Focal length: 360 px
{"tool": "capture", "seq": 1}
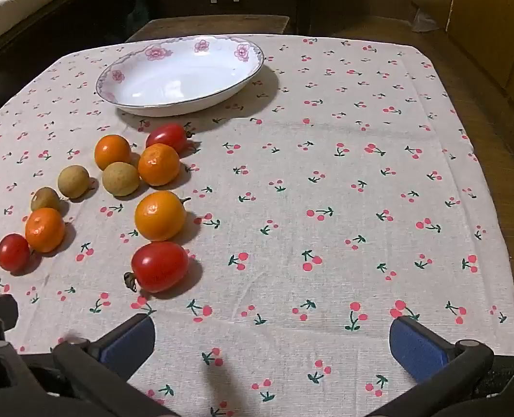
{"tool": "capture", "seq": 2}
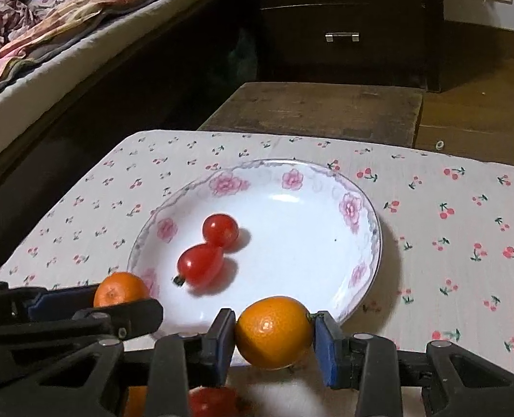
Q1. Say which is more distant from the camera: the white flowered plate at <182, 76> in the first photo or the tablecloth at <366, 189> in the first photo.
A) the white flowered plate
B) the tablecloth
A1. A

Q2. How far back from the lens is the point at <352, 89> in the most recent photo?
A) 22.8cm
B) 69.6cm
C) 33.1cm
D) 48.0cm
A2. D

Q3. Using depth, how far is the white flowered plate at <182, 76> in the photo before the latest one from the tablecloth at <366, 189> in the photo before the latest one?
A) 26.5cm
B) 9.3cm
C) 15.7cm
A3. A

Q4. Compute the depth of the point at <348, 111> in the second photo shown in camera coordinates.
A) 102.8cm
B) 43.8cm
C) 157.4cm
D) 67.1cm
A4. B

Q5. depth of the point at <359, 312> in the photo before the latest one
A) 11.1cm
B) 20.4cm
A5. B

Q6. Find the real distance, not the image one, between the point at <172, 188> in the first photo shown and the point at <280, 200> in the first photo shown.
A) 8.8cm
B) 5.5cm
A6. A

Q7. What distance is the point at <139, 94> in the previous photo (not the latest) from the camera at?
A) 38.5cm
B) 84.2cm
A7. A

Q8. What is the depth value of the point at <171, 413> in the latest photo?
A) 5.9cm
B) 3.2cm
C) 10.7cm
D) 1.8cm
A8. A

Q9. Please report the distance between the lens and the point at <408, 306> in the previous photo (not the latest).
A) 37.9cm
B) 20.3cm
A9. B

